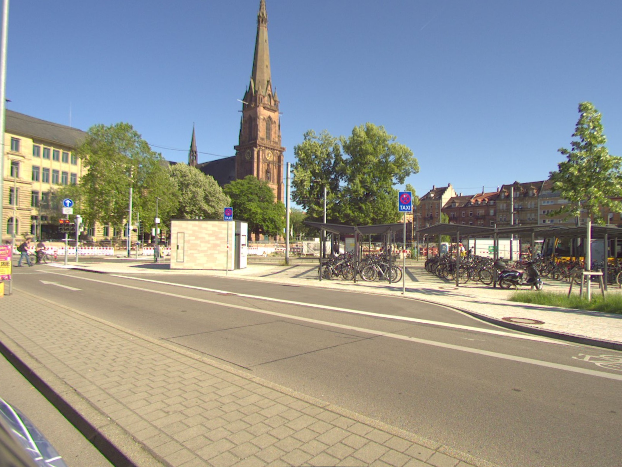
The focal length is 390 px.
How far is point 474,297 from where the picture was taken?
12.5m

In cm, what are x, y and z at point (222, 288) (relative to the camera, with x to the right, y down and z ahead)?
(-319, 194, 1416)

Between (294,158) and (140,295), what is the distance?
52.0m

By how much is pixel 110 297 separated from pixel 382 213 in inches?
1934

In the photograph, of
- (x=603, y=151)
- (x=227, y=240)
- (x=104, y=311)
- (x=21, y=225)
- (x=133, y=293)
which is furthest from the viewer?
(x=21, y=225)

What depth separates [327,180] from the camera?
6205 cm

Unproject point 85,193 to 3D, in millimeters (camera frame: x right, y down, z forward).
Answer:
(-35189, -6015, 62334)

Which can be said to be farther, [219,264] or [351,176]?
[351,176]

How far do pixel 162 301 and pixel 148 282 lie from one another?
6.73 meters

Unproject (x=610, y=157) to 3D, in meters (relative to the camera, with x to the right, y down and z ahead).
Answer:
(8.17, -2.00, 10.21)

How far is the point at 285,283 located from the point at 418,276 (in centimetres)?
817

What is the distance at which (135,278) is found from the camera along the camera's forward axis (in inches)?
718

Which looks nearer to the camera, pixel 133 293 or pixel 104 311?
pixel 104 311

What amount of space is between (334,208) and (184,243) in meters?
39.8

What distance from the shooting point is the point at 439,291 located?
1423 centimetres

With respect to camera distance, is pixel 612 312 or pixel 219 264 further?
pixel 219 264

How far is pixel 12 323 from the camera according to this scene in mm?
6660

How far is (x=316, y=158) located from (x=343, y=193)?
27.3 ft

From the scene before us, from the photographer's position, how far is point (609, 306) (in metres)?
9.75

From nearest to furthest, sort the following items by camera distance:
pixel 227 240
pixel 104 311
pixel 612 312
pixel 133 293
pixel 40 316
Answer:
pixel 40 316
pixel 104 311
pixel 612 312
pixel 133 293
pixel 227 240

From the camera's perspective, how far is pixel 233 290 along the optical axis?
44.7 feet

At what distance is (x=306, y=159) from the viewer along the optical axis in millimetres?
63946

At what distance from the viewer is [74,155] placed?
64953 mm
